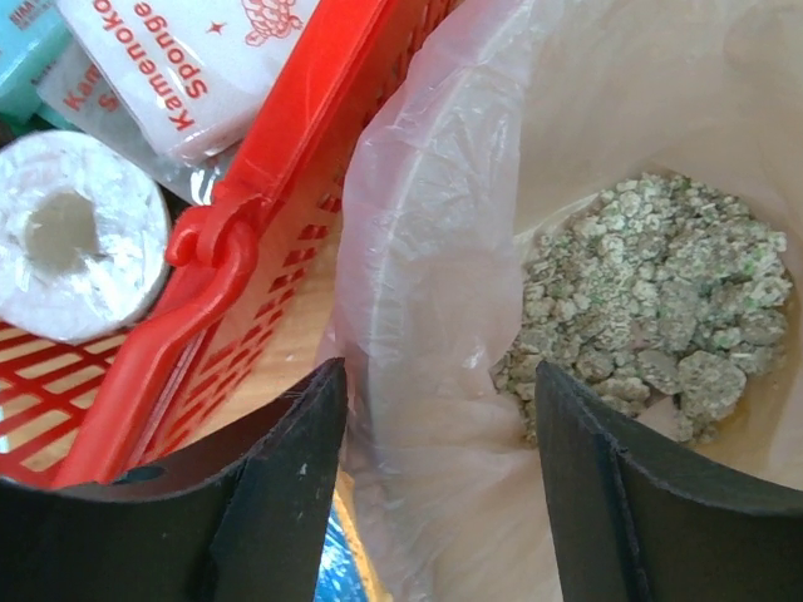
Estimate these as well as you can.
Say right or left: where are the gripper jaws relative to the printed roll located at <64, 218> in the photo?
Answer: Right
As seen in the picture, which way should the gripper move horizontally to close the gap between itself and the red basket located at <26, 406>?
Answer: Left
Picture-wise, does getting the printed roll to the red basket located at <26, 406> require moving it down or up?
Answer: Down
